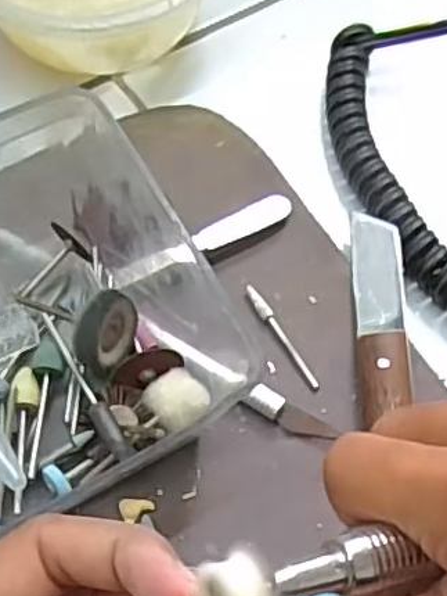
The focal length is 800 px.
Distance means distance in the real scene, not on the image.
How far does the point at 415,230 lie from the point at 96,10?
0.14 meters

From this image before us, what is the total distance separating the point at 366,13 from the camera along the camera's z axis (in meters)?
0.36

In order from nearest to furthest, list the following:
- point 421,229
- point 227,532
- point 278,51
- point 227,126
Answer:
point 227,532, point 421,229, point 227,126, point 278,51

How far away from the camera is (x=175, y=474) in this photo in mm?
243

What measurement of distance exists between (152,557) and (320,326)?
0.13 metres

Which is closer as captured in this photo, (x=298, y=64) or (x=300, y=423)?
(x=300, y=423)

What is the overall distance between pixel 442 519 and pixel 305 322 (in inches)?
4.84

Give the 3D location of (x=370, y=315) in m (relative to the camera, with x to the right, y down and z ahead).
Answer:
(0.049, 0.006, 0.271)

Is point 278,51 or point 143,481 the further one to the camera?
point 278,51

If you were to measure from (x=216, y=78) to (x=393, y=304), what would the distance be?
129mm

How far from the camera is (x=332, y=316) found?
0.903 ft

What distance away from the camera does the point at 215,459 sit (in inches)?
9.68

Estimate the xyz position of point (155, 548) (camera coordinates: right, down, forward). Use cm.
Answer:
(-1.5, 5.4, 16.8)

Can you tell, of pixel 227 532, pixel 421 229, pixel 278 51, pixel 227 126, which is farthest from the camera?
pixel 278 51

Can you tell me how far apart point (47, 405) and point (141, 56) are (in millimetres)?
151

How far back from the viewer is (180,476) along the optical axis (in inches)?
9.56

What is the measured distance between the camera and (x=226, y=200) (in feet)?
0.97

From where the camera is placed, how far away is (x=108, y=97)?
1.101ft

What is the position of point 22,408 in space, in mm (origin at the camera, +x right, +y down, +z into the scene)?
(-59, 33, 233)

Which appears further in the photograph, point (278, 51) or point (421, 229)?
point (278, 51)

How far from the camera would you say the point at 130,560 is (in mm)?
167

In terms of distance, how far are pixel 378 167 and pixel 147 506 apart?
0.15 m

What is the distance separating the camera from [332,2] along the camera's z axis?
1.208ft
